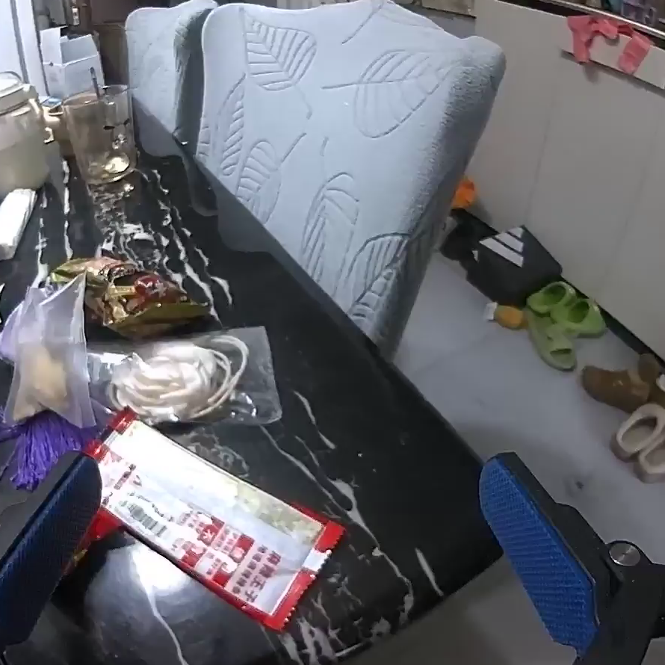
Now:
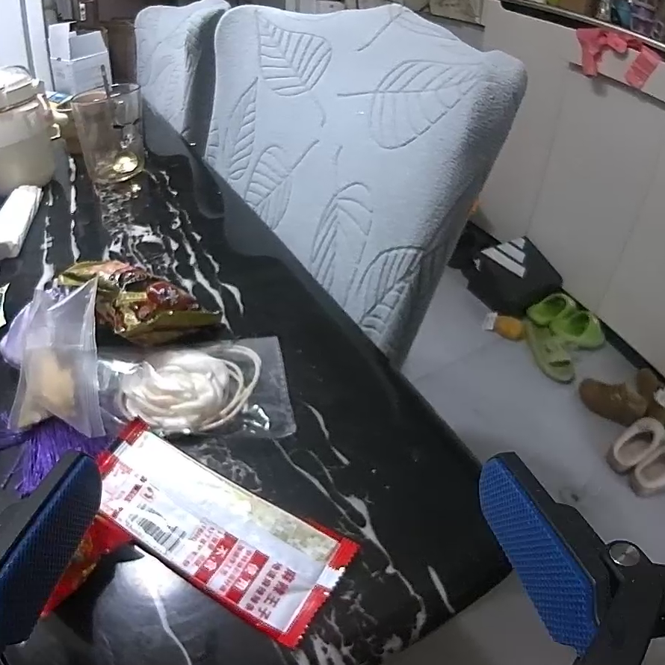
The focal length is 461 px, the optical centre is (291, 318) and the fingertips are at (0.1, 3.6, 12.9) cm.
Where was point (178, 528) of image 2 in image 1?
[166, 513]
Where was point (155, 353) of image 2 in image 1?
[145, 345]
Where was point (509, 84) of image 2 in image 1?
[486, 68]
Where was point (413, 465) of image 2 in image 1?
[401, 448]
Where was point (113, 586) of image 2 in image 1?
[104, 572]
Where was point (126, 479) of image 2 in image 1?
[116, 467]
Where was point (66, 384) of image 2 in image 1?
[58, 377]
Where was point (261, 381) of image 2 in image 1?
[248, 370]
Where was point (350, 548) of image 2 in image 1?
[336, 531]
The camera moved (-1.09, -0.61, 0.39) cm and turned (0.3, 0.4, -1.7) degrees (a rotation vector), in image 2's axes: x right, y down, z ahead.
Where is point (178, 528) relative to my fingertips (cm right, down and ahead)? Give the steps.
Same point in image 1: (166, 513)
Lens distortion: noticeable, but triangulation still works here
Corrected for the turn = (166, 513) rotated by (-0.3, -0.4, 1.7) degrees = (156, 512)
Shift in x = 156 - 178 = -22 px
Pixels from centre = 156 - 291 = -135 px
Depth = (focal length * move right - pixels from centre * move ahead) / shift = (461 * (-1.09) - (-135) * 0.39) / (-22) = (-502.49 - (-52.65)) / (-22) = -449.84 / (-22) = 20.4 cm
Right of the camera: about -5.5 cm
Down from the camera: about 10.3 cm
Offset = (right, down, depth) - fingertips = (-5.5, 10.3, 20.4) - (0.1, 3.6, 12.9) = (-5.6, 6.7, 7.5) cm
Between the fingers? no
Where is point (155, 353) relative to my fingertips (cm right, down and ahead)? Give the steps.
Same point in image 1: (145, 345)
Lens distortion: too large to triangulate
Depth by eye: about 26.9 cm
Right of the camera: about -8.2 cm
Down from the camera: about 2.1 cm
Offset = (right, down, depth) - fingertips = (-8.2, 2.1, 26.9) - (0.1, 3.6, 12.9) = (-8.3, -1.5, 14.0) cm
Between the fingers? no
